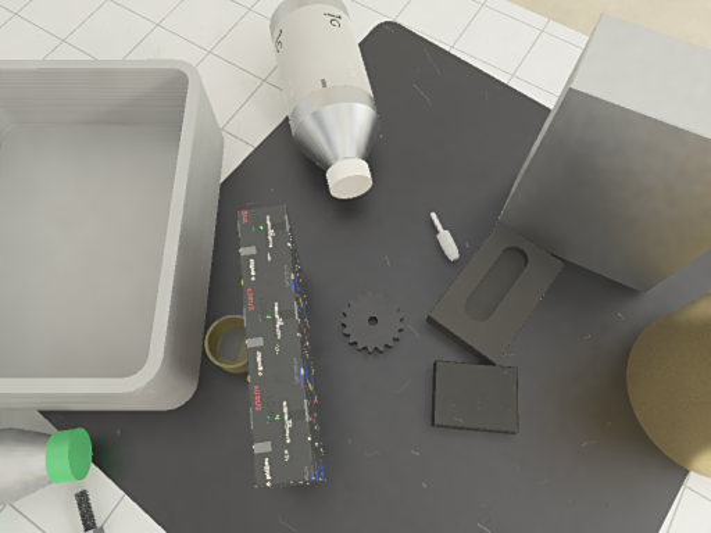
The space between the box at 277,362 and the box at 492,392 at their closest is 7.1 cm.
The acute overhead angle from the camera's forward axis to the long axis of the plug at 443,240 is 21 degrees.
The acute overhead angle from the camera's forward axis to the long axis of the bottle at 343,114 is 12 degrees.
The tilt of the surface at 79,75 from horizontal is 89 degrees.
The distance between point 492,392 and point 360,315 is 9.9 cm.
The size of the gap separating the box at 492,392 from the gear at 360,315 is 2.7 cm.
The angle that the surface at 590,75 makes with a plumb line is 90 degrees.
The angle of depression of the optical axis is 68 degrees.
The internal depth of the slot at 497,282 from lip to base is 0.8 cm.
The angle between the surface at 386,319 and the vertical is 90 degrees.
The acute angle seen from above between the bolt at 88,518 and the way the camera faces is 25 degrees.
